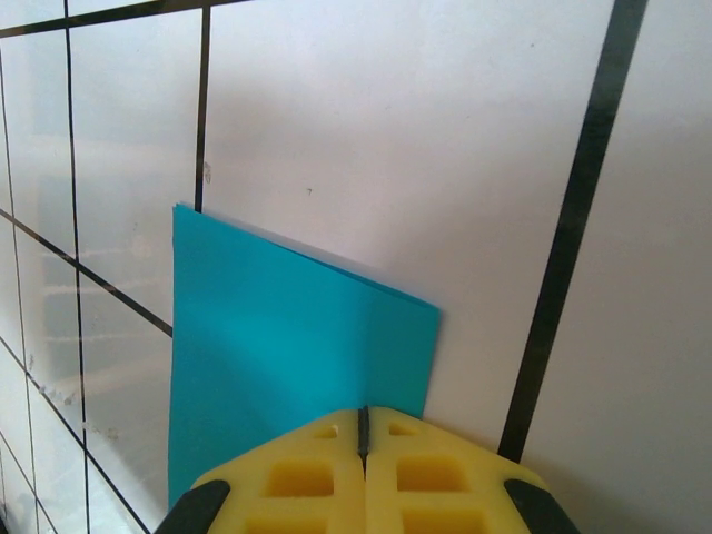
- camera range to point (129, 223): 15.9 cm.
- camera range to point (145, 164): 14.5 cm.
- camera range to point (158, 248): 14.7 cm.
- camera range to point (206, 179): 12.4 cm.
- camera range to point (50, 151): 20.2 cm.
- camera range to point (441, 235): 7.9 cm.
